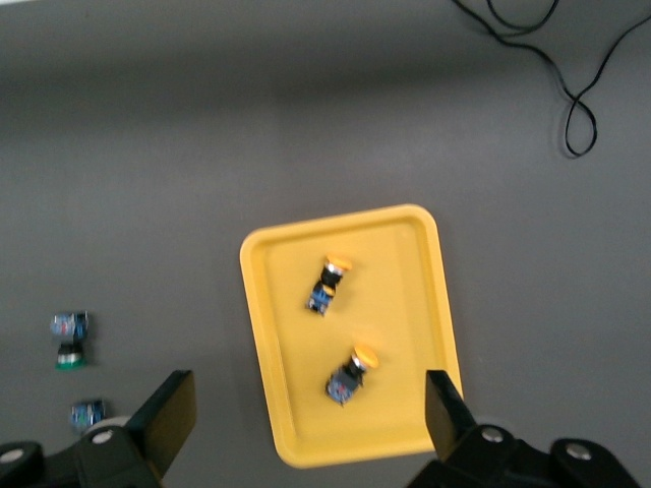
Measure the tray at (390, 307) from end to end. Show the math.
True size ≈ 33.9 cm
Opposite edges: (334, 216), (373, 458)
Apparent size = sqrt((373 - 334)^2 + (458 - 216)^2) = 245 px
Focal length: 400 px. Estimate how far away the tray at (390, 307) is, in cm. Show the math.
Depth = focal length * true size / apparent size = 400 * 33.9 / 245 = 55.3 cm
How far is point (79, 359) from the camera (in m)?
0.568
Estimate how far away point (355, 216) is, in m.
0.518
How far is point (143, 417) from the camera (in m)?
0.117
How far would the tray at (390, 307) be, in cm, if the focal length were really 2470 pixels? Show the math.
Depth = focal length * true size / apparent size = 2470 * 33.9 / 245 = 341.8 cm
